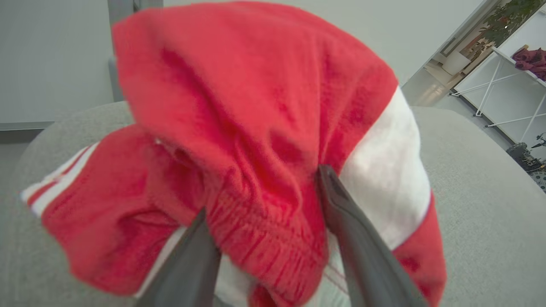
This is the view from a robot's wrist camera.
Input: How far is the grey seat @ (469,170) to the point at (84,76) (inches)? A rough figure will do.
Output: Straight line: 28 in.
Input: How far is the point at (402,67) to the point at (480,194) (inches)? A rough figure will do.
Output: Straight line: 26 in.
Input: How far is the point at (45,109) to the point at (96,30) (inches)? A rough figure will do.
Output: Straight line: 8 in.
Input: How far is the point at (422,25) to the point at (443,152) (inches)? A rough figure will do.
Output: Straight line: 22 in.
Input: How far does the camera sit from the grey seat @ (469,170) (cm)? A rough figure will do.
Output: The camera is 32 cm from the grey seat @ (469,170).
